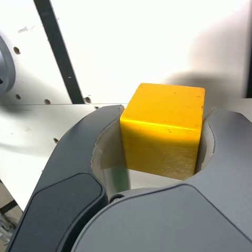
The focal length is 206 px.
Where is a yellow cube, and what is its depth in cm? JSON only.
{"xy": [163, 130], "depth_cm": 9.7}
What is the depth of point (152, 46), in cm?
18.5
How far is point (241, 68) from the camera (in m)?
0.169
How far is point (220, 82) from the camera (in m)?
0.181
